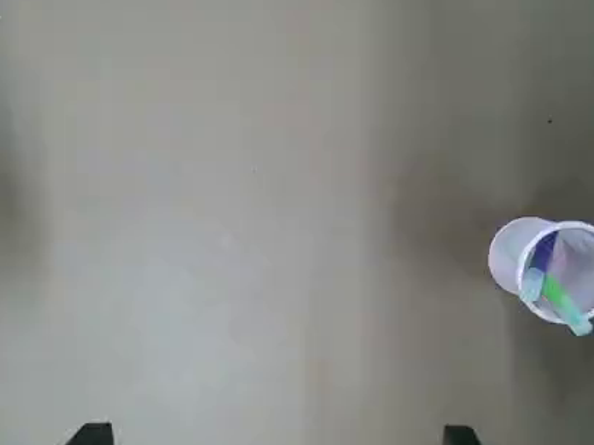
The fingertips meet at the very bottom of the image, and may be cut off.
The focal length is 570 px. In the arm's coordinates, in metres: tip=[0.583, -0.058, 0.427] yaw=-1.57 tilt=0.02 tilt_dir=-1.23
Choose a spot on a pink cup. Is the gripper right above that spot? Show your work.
Pink cup: at (513, 252)
Where the gripper would land: (304, 250)
Gap right in the picture ~ 0.191 m
Gap up in the picture ~ 0.005 m
Picture right, in the arm's axes = (cos(yaw), sin(yaw)) = (cos(-1.57), sin(-1.57)) = (0.001, -1.000)
Picture up, in the arm's axes = (-sin(yaw), cos(yaw)) = (1.000, 0.001)
Move = gap right * picture right + gap up * picture up = 0.191 * (0.001, -1.000) + 0.005 * (1.000, 0.001) = (0.005, -0.191) m
Goal = tip + move = (0.583, -0.058) + (0.005, -0.191) = (0.588, -0.249) m
Distance to move = sqrt(0.005**2 + (-0.191)**2) = 0.191 m
Lined up (within 0.02 m)? 0.191 >= 0.02, so no
